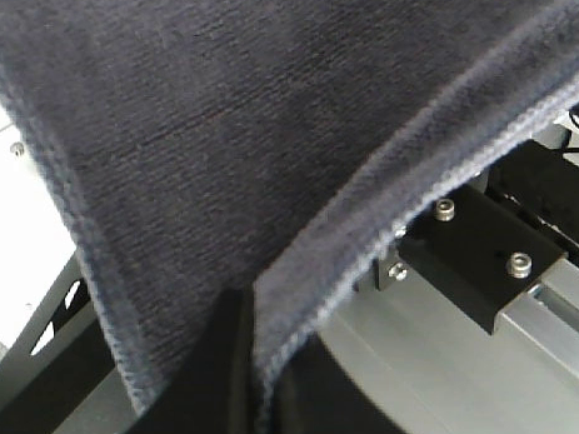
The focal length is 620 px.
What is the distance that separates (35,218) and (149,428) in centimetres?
42.4

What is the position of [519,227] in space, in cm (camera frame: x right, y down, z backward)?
(10.3, 0.4, -28.7)

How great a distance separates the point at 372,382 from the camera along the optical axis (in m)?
0.387

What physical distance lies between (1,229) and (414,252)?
0.308 meters

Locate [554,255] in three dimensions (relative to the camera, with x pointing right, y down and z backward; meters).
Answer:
(0.113, 0.016, -0.276)

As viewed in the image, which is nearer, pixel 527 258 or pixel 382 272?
pixel 527 258

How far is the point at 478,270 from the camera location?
28.4 centimetres

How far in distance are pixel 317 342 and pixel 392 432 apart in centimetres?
2.4

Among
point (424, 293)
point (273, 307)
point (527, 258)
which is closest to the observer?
point (273, 307)

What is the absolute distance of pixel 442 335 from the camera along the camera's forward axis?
1.251ft

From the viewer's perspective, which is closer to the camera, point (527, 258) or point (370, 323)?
point (527, 258)

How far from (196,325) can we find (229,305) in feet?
0.090

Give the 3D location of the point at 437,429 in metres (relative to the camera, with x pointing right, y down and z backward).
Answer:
(0.082, 0.118, -0.362)

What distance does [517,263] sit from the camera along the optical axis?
0.275 m

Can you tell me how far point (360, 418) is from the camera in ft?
0.257

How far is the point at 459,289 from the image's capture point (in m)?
0.293

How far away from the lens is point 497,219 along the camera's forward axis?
29.2 cm

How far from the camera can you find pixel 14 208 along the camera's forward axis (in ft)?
1.445

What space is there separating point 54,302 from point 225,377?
0.888 ft

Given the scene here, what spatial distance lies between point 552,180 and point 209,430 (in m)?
0.368

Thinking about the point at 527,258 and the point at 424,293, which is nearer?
the point at 527,258

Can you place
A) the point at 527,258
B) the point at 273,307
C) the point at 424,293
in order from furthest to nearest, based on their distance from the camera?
the point at 424,293 → the point at 527,258 → the point at 273,307

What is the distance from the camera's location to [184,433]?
0.073m
